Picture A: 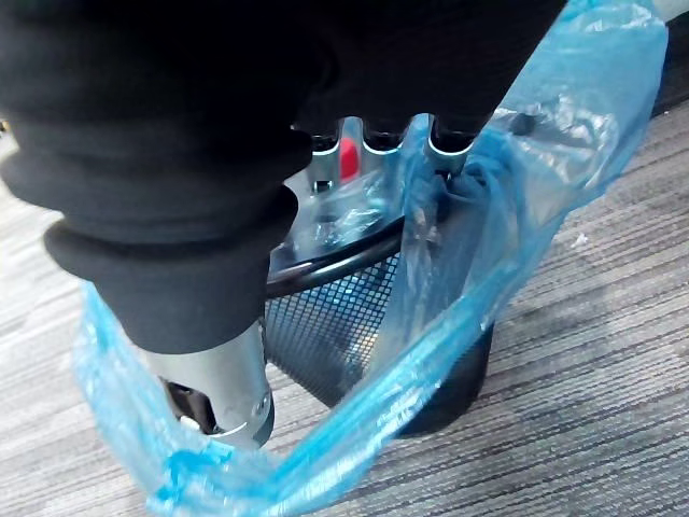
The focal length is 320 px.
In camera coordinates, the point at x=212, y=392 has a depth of 0.098 m.
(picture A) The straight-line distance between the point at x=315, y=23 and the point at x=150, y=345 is 0.084 m.
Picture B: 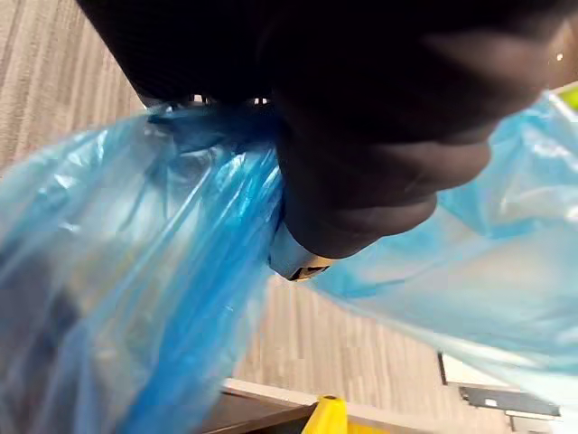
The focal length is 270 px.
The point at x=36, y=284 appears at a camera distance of 0.145 m.
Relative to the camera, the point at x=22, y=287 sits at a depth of 0.146 m.
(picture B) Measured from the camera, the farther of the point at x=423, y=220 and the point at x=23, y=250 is the point at x=23, y=250.
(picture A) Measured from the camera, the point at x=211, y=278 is 0.072 m away.
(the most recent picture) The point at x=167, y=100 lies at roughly 0.083 m from the camera.
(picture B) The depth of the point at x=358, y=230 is 0.078 m.
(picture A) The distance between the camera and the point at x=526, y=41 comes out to 0.072 m.
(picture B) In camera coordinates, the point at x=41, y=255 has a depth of 0.140 m.
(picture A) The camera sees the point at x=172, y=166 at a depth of 0.056 m.
